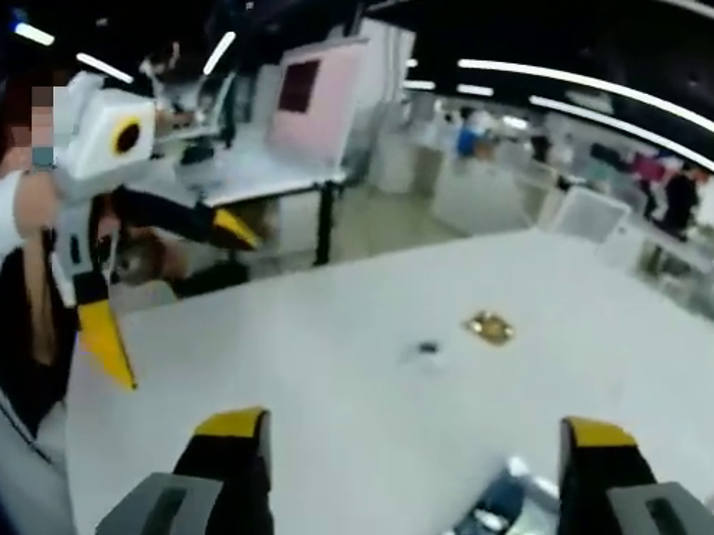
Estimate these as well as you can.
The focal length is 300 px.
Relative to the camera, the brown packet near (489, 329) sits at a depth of 38.3 cm.
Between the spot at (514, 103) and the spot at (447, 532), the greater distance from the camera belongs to the spot at (514, 103).
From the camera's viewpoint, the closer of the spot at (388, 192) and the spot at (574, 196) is the spot at (574, 196).
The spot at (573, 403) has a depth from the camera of 26.3 cm.
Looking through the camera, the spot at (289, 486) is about 19.0 cm away.
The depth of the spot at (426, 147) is 313.8 cm.
